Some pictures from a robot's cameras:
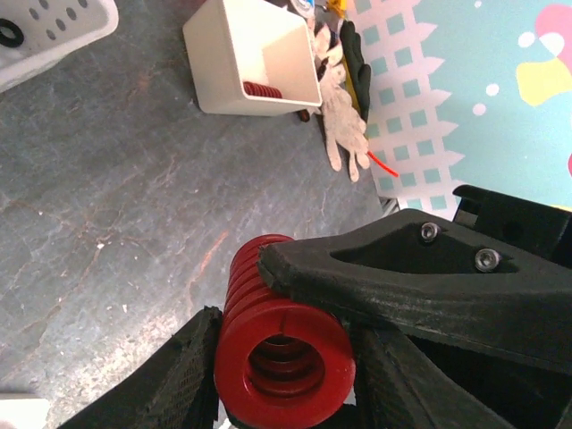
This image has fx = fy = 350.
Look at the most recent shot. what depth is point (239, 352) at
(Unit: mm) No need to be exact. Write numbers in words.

Seventy-nine millimetres.

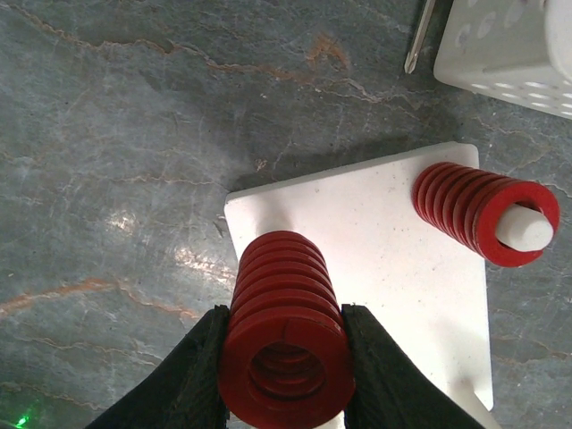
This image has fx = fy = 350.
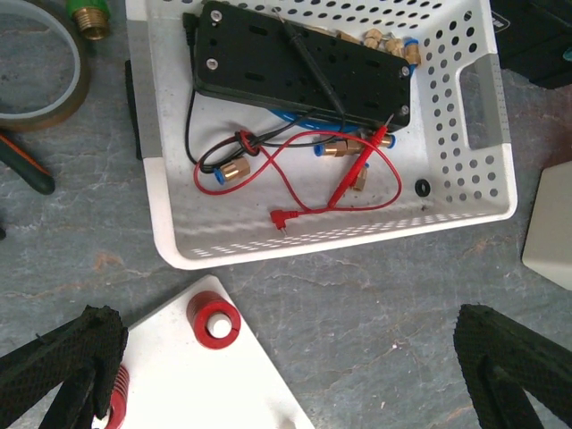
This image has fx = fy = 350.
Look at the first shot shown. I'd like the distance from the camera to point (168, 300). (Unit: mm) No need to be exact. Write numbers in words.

Three hundred twenty-eight millimetres.

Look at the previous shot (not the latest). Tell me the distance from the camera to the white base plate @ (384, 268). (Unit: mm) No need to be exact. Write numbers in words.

One hundred seventy-eight millimetres.

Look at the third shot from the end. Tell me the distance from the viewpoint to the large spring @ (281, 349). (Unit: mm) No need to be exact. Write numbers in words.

Ninety-three millimetres.

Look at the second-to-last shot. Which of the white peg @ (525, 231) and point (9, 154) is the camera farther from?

Point (9, 154).

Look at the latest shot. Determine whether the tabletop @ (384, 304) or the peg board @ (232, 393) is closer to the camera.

The peg board.

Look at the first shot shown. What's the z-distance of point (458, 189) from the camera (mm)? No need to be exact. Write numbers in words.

One hundred fifty millimetres.

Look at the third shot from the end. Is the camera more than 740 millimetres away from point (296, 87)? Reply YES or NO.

NO.

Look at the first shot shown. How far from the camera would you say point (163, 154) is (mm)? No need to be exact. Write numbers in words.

Three hundred forty millimetres.

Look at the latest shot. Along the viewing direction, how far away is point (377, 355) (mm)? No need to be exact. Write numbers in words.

Three hundred forty-five millimetres.

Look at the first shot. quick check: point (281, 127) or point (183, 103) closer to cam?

Point (183, 103).

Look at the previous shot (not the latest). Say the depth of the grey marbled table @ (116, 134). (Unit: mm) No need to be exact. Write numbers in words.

One hundred sixty-one millimetres.

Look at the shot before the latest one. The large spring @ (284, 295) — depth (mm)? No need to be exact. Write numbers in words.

Eighty-nine millimetres.

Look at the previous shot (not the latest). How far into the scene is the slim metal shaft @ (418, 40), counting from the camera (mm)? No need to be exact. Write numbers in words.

One hundred fifty-nine millimetres.

